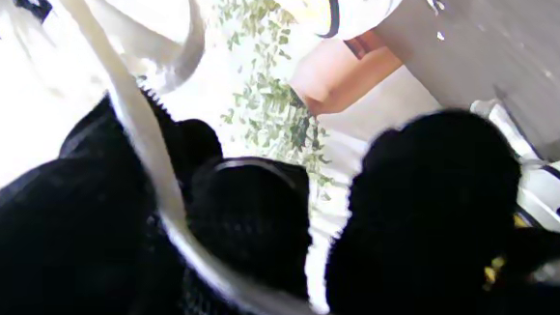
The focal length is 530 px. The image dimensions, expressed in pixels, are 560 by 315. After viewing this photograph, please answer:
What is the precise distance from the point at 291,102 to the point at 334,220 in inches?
5.37

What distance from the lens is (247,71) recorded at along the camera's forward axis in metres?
0.610

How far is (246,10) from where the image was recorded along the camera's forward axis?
0.623 meters

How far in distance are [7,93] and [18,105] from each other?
0.103 feet

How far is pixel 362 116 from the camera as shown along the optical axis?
0.550 meters

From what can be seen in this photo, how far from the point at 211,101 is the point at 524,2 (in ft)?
1.649

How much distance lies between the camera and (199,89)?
63.6 centimetres

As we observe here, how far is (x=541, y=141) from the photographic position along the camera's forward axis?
0.254 m

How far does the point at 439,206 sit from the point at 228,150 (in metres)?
0.528

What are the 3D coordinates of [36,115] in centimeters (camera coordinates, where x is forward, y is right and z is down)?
(70.0, -33.6, -5.8)

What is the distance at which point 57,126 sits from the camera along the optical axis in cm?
68.4

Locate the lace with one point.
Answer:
(145, 127)

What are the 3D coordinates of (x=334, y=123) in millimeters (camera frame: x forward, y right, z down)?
(562, 56, -37)

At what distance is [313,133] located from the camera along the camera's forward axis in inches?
22.40

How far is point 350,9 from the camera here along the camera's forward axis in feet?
0.600
